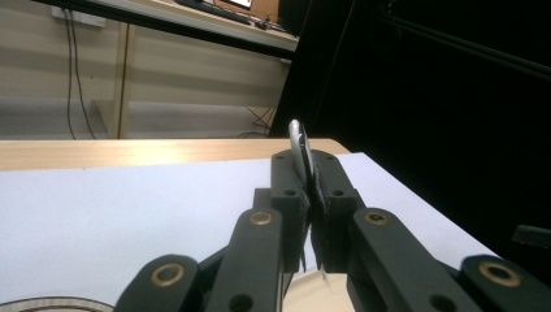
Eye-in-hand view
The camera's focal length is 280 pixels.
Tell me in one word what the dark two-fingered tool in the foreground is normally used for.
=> Gripping
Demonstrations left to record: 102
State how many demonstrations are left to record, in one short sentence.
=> There are 102 demonstrations left to record.
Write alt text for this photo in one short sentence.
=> A dark robotic gripper holds a thin, shiny metal object above a table covered with a white sheet.
The spot at pixel (360,17) or the thin spoon handle at (296,146), which one's closer?
=> Comparing the thin spoon handle at (296,146) and the spot at pixel (360,17), the smaller distance from the camera belongs to the thin spoon handle at (296,146).
Quick one: depth of the spot at pixel (347,103)?
=> The spot at pixel (347,103) has a depth from the camera of 145.2 centimetres.
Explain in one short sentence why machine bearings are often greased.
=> Grease reduces friction and wear between the moving parts.
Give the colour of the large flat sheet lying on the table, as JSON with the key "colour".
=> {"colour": "white"}
Tell me whether the spot at pixel (257,25) is closer to the camera than the spot at pixel (55,261).
=> No.
